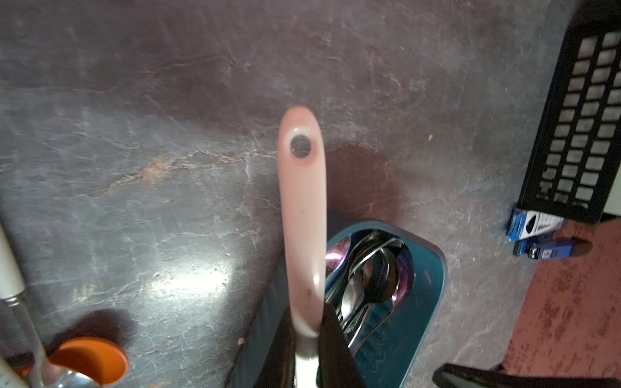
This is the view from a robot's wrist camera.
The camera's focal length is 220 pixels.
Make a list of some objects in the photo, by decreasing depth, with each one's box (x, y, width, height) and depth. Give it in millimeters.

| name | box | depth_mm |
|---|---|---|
| blue and white box | [507, 209, 57, 33] | 374 |
| teal plastic tray | [228, 211, 219, 177] | 235 |
| metal spoon | [340, 272, 25, 50] | 226 |
| metal spoon | [325, 235, 26, 44] | 201 |
| orange spoon | [18, 337, 111, 49] | 150 |
| white handled utensil | [278, 107, 49, 280] | 64 |

